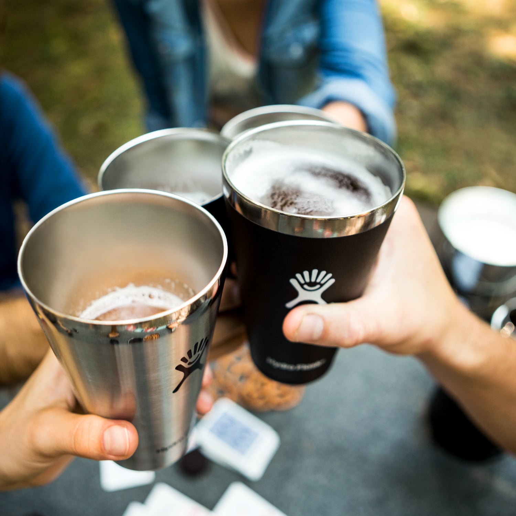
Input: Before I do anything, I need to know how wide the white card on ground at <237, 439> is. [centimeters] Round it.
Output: 7cm
